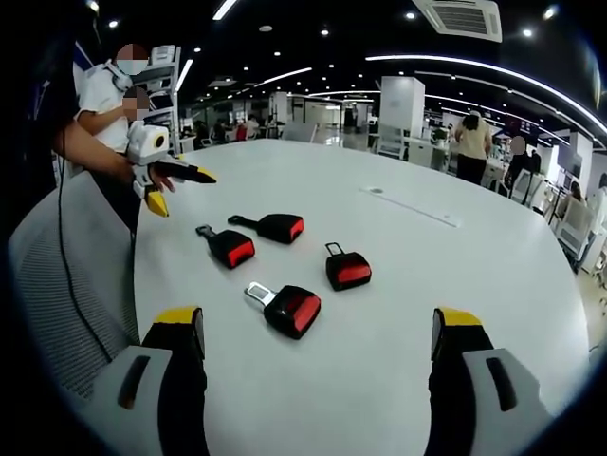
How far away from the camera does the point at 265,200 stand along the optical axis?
0.52 meters

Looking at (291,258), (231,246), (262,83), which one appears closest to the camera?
(231,246)

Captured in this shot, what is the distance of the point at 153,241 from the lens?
1.066 ft

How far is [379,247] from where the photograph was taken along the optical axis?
0.34 metres

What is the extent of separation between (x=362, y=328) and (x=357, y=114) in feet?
22.45

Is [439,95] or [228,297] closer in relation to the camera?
[228,297]

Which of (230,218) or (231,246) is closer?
(231,246)

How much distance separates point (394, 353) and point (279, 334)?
0.409 feet

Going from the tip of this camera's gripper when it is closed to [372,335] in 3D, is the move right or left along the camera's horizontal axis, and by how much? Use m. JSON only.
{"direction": "right", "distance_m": 0.063}

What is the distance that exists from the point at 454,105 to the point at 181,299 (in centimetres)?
806.3

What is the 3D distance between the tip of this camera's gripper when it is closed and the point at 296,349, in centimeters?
8.4

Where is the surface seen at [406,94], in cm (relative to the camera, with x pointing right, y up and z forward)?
(245.6, 338.9, 394.5)

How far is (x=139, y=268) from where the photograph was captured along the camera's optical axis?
0.25 meters

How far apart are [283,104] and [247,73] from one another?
5.676 ft

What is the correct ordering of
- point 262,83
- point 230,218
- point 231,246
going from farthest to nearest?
point 262,83 → point 230,218 → point 231,246

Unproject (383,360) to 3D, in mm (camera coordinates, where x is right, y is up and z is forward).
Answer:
(74, -136, 162)

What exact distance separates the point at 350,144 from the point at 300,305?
17.710 feet

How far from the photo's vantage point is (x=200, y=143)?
415.6 cm

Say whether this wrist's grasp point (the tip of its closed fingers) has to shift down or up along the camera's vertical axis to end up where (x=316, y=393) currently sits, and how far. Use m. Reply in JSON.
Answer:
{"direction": "down", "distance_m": 0.088}

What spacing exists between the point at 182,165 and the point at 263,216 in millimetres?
207

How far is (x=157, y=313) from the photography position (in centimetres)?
18.8

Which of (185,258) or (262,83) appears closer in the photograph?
(185,258)

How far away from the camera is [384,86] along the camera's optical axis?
4243 millimetres

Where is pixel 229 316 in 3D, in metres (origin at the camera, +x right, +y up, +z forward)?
(-0.096, -0.107, 0.208)

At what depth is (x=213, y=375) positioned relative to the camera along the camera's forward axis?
0.453 ft

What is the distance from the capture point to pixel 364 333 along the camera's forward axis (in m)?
0.19

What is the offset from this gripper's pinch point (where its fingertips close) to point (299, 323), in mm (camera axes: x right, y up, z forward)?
(-16, -35, 60)
